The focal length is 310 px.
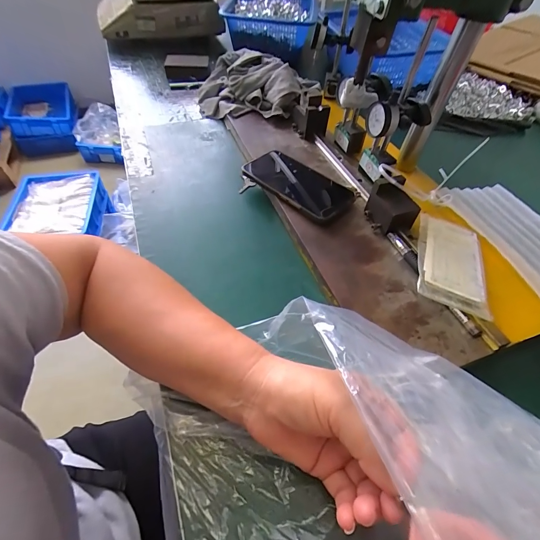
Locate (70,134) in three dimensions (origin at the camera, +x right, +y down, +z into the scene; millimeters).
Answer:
(-1228, -836, 1931)

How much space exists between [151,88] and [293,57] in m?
0.355

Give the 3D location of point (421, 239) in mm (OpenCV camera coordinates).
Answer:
(181, -37, 376)

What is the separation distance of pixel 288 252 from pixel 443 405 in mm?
240

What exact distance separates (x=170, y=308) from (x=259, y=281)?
142 mm

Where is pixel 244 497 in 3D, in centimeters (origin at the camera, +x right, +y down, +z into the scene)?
(-1.9, 17.1, 23.6)

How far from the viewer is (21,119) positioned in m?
1.884

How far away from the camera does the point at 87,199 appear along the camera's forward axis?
136.7 cm

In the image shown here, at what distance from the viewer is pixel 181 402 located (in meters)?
0.274

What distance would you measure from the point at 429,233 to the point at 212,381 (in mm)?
306

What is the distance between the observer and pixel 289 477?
24.4 centimetres

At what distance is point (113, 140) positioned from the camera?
6.196 ft

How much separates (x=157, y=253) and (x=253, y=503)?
0.290 meters

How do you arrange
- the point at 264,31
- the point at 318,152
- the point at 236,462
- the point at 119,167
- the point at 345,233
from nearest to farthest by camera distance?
the point at 236,462 → the point at 345,233 → the point at 318,152 → the point at 264,31 → the point at 119,167

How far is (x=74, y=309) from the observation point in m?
0.298

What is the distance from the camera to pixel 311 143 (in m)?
0.538

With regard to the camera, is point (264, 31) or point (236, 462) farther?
point (264, 31)

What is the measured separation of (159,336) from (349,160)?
0.406 m

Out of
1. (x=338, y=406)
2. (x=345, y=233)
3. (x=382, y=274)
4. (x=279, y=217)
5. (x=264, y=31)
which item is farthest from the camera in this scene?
(x=264, y=31)

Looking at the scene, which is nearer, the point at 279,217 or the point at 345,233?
the point at 345,233

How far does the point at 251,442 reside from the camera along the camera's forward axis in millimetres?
259

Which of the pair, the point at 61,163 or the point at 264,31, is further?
the point at 61,163

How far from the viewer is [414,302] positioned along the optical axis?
1.108ft
